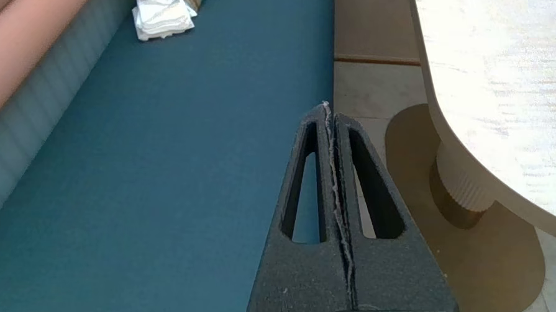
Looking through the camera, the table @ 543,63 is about 39.5 cm away.
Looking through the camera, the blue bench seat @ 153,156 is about 70.2 cm away.
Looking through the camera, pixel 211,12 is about 99.8 cm away.
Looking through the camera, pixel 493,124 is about 33.9 cm away.
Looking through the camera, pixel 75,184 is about 66.6 cm away.
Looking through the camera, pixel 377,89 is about 150.4 cm away.
